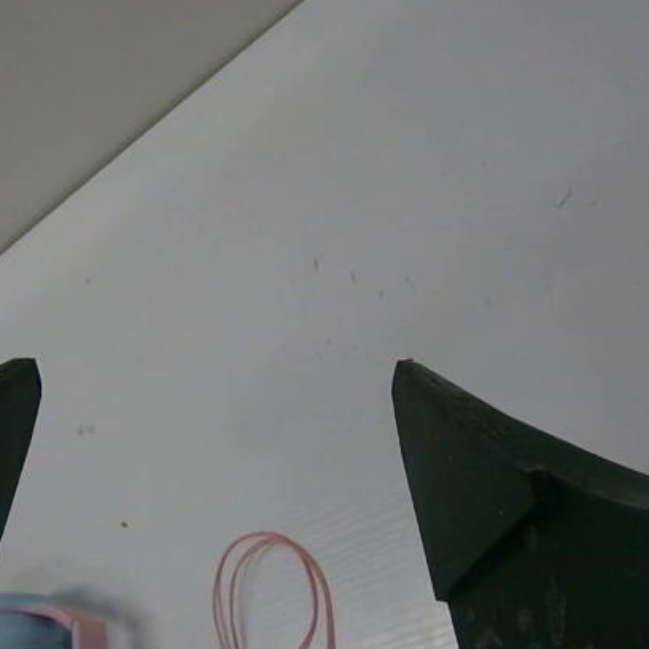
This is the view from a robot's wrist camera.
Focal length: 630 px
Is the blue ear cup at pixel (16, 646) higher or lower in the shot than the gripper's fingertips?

Lower.

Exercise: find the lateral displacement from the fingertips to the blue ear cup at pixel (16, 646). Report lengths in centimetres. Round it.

14 cm to the left.

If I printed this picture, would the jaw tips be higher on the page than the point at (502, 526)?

Yes.

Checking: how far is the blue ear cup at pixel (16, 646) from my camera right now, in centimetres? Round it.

42 cm.

